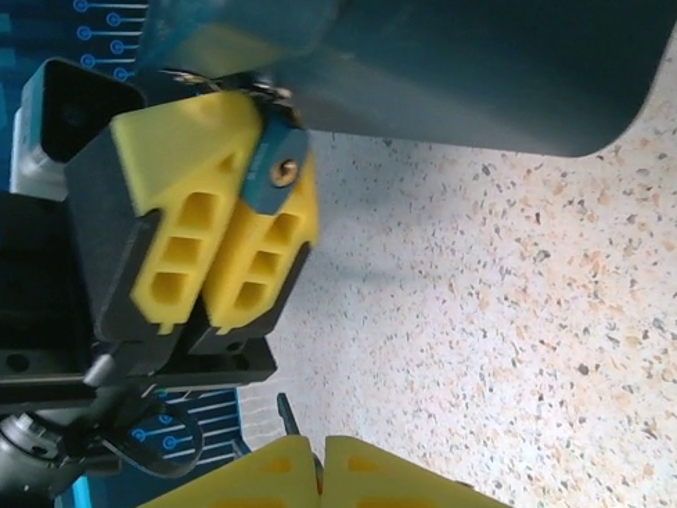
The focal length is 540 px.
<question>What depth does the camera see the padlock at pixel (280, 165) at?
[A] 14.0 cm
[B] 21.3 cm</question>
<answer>A</answer>
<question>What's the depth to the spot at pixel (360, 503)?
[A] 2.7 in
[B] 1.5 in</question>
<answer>A</answer>
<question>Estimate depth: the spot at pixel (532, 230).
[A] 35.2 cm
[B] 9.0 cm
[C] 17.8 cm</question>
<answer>C</answer>
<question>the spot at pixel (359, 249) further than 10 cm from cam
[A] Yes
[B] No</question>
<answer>A</answer>
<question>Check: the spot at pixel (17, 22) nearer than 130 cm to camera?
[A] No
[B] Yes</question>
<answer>B</answer>
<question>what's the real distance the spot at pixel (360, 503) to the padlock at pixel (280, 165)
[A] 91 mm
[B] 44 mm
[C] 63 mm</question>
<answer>A</answer>
